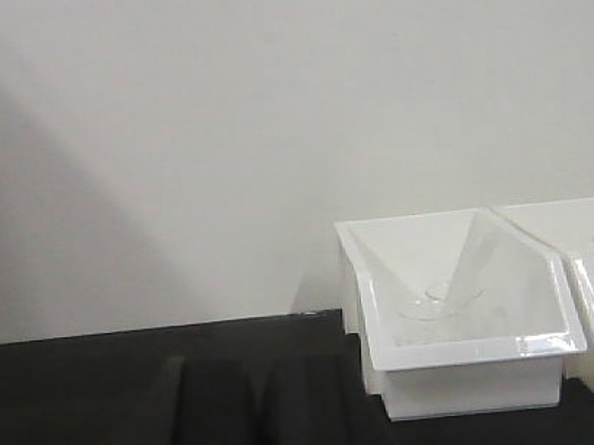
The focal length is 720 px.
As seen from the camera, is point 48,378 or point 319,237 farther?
point 319,237

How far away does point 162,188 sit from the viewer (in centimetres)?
78.2

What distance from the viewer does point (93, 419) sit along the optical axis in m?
0.609

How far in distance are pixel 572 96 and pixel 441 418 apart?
404 mm

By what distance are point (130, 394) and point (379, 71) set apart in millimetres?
412

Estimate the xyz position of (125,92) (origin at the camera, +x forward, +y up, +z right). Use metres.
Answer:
(0.759, 0.137, -0.181)

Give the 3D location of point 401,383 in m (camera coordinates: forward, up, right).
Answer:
(0.548, -0.121, 0.077)

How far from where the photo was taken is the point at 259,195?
0.789 metres

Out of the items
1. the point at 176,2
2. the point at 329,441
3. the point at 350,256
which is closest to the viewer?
the point at 329,441

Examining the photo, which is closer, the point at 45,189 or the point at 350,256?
the point at 350,256

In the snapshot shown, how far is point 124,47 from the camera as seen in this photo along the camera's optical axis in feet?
2.459

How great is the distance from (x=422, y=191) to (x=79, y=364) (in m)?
0.405

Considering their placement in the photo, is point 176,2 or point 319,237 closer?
point 176,2

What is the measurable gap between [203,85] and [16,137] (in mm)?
207

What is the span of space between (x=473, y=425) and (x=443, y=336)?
169mm

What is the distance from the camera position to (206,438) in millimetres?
89

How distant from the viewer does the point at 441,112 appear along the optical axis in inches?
30.79

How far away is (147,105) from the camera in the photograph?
2.503ft

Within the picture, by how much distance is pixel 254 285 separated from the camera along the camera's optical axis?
2.658ft

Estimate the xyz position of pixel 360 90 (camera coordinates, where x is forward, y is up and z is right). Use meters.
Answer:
(0.772, 0.139, 0.066)

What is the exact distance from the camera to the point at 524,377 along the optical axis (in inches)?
21.74

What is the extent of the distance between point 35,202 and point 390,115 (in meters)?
0.395

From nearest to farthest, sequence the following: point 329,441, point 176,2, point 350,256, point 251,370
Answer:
1. point 329,441
2. point 350,256
3. point 251,370
4. point 176,2
